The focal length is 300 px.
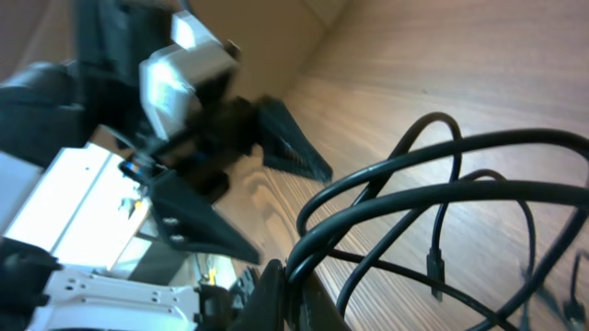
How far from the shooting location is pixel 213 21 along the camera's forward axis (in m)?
0.805

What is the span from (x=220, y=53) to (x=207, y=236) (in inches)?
4.44

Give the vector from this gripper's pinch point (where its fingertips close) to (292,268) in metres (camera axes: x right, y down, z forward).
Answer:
(0.000, -0.008, -0.017)

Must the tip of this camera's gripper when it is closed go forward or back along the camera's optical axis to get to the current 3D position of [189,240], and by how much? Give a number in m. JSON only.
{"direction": "forward", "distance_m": 0.109}

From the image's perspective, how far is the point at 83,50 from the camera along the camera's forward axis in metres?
0.222

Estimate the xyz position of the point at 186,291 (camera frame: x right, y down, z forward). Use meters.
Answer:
(-0.164, 0.198, 0.463)

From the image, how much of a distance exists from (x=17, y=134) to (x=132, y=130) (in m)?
0.084

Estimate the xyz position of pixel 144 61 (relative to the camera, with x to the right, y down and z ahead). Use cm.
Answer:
(-11.1, -7.9, 22.4)

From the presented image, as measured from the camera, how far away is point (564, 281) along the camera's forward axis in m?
0.289

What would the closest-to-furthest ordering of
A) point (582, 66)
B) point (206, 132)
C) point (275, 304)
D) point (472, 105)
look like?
point (275, 304) < point (206, 132) < point (582, 66) < point (472, 105)

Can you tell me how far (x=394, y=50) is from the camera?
2.122 ft

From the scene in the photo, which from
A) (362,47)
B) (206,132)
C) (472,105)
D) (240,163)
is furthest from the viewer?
(240,163)

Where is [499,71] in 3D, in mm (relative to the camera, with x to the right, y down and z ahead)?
(309, -140, 439)

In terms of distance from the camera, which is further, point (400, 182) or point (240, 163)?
point (240, 163)

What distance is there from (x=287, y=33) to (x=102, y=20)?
2.432ft

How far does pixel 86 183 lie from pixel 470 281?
267.9 centimetres

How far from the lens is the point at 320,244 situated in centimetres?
7.4

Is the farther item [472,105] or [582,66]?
[472,105]

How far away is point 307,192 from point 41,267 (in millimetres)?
448

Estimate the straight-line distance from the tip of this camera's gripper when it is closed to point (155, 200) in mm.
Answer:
116

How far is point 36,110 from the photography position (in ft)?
0.729

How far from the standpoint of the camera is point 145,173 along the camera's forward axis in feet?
0.638

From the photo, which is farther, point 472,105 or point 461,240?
point 472,105

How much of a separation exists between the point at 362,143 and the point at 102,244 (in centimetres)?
255.6

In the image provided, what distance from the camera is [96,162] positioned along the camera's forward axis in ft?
7.529

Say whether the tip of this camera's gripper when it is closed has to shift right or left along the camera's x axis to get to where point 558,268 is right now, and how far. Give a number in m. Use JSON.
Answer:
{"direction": "right", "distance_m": 0.268}

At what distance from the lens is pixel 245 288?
0.616m
